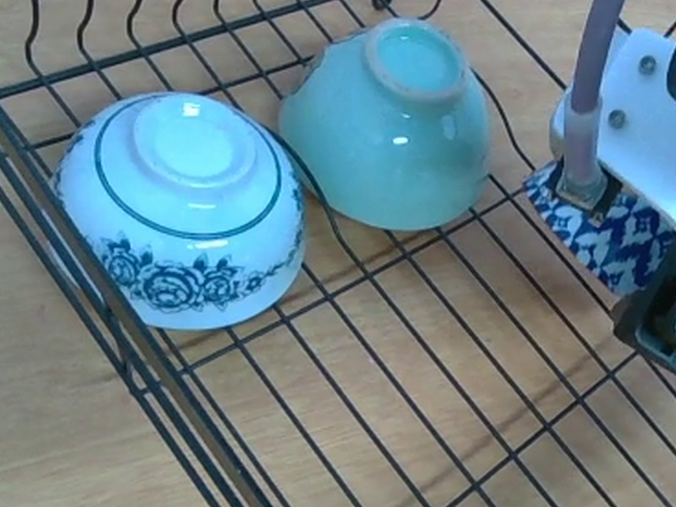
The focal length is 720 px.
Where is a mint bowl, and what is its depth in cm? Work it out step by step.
Location: (388, 127)
Edges: (337, 42), (455, 219)
Size in the image = √((455 − 337)² + (219 − 42)²) = 213 px
Actual size ≈ 10.8 cm
Depth = focal length × actual size ÷ size in the image = 720 × 10.8 ÷ 213 = 36.5 cm
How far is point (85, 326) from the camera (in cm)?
32.7
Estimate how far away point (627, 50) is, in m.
0.23
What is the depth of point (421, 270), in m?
0.39
